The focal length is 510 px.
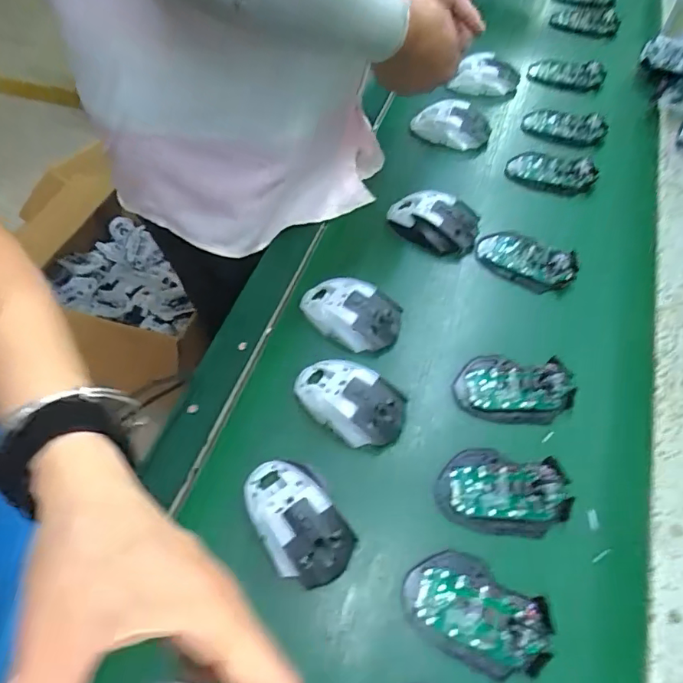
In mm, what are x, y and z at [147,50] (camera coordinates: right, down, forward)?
(-160, -241, 423)

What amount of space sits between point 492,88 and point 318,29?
48.0cm

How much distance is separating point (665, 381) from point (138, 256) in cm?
110.1

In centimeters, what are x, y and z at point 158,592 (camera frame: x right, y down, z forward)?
(-6.5, 8.9, 18.1)

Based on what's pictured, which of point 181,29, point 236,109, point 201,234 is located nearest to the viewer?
point 181,29

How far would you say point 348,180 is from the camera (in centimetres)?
68.1

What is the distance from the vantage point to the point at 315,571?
0.426 meters

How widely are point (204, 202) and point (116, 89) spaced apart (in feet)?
0.456

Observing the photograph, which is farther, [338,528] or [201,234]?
[201,234]

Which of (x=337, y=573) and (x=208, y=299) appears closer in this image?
(x=337, y=573)

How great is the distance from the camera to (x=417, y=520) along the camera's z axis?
45.7 centimetres

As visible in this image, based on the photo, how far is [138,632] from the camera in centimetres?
17.5

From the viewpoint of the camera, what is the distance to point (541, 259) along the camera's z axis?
60.7 cm

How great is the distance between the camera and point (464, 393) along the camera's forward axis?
0.516 meters

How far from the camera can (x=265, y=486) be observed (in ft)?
1.488

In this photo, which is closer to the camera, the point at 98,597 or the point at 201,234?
the point at 98,597

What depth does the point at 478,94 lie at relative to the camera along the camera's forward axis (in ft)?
2.701

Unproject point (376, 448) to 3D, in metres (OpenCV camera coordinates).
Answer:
(0.034, 0.103, 0.494)

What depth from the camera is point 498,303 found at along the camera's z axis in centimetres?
58.5

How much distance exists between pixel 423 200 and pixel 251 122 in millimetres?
232

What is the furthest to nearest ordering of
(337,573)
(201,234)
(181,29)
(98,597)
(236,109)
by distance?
(201,234) → (236,109) → (337,573) → (181,29) → (98,597)

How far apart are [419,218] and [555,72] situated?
0.443 metres

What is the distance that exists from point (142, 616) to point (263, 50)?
0.409 metres
